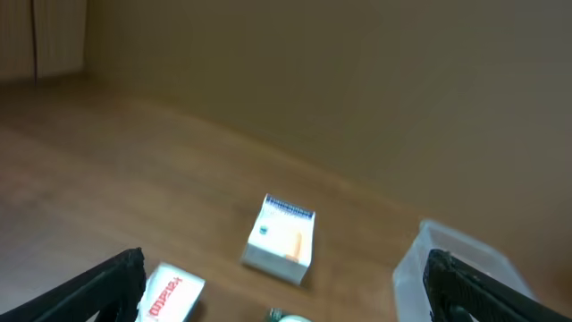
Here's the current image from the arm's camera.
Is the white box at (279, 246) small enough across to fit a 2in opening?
No

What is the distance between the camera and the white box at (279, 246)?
13.6in

